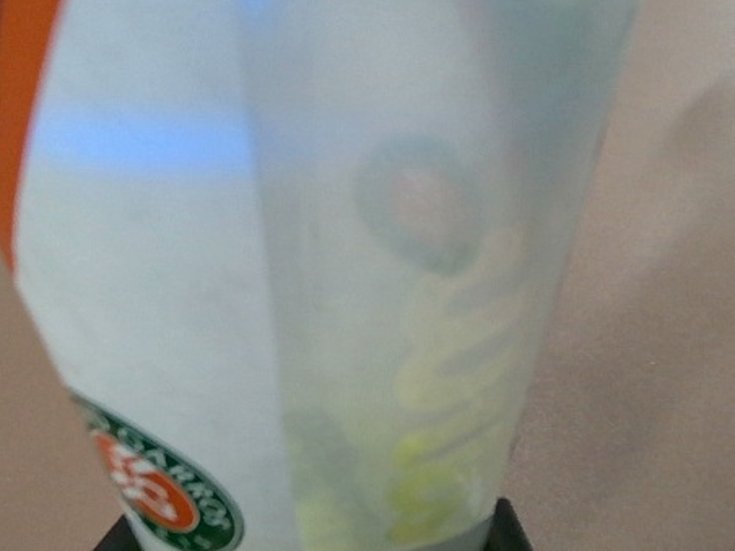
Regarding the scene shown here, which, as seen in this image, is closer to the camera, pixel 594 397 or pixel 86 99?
pixel 86 99

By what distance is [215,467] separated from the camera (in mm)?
83

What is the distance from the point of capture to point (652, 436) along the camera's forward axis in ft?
0.78

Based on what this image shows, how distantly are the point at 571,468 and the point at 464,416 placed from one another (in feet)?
0.52

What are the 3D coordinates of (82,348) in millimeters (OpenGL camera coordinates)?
(-34, -9, -75)

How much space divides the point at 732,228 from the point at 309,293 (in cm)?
34.7

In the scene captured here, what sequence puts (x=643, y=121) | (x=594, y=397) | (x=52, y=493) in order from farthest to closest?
(x=643, y=121) → (x=594, y=397) → (x=52, y=493)

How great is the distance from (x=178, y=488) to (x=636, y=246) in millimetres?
294

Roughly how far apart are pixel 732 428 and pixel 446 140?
237mm

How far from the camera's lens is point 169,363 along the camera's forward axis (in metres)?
0.07

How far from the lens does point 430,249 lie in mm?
68

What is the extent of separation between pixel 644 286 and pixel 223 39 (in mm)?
289

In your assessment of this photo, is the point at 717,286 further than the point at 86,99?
Yes

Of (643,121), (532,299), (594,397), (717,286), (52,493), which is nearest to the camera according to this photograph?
(532,299)

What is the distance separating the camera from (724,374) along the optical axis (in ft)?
0.86

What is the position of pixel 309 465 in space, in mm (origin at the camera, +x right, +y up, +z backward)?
(-8, -25, -81)

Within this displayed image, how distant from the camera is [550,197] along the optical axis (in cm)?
7.4

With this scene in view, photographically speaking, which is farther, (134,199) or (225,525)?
(225,525)

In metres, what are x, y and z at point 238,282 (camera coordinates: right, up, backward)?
(-0.013, -0.001, -0.066)

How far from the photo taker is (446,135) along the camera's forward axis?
0.06 metres

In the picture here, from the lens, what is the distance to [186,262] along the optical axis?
0.07 meters

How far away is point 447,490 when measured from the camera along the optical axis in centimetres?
9.6
